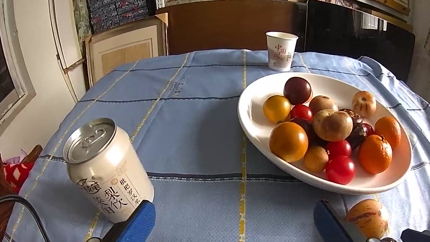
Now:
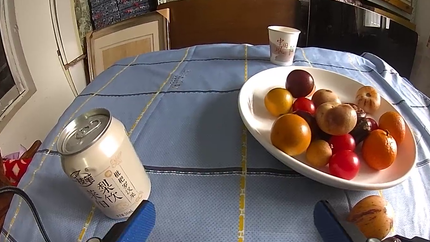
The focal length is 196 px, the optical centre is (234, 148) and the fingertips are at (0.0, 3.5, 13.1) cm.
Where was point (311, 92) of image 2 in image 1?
[308, 98]
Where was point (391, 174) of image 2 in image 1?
[386, 178]
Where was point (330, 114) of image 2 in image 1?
[326, 122]
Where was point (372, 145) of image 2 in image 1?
[367, 150]
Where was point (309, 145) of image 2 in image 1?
[307, 152]
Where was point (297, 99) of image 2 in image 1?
[295, 106]
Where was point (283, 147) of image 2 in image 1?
[281, 154]
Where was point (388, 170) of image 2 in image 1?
[383, 174]
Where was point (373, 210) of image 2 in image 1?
[368, 214]
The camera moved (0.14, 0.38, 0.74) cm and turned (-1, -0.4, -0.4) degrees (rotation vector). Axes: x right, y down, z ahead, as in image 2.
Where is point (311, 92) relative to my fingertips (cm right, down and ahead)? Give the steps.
In image 1: (308, 98)
Lens distortion: small
With the camera's turn undone = (308, 98) rotated by (1, 0.4, 0.4) degrees = (310, 95)
Shift in y = 95 − 92 = 3 px, too small to triangulate
Depth by eye ≈ 25.5 cm
Right of the camera ≈ 11.0 cm
Down from the camera ≈ -8.0 cm
From the fingertips = (right, down, depth) − fingertips = (11.0, -8.0, 25.5) − (0.0, 3.5, 13.1) = (11.0, -11.5, 12.4) cm
Between the fingers? no
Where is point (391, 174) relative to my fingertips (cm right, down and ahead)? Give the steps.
In image 1: (386, 178)
Lens distortion: too large to triangulate
Depth by eye ≈ 16.3 cm
Right of the camera ≈ 17.4 cm
Down from the camera ≈ 2.9 cm
From the fingertips = (right, down, depth) − fingertips = (17.4, 2.9, 16.3) − (0.0, 3.5, 13.1) = (17.4, -0.6, 3.2) cm
Between the fingers? no
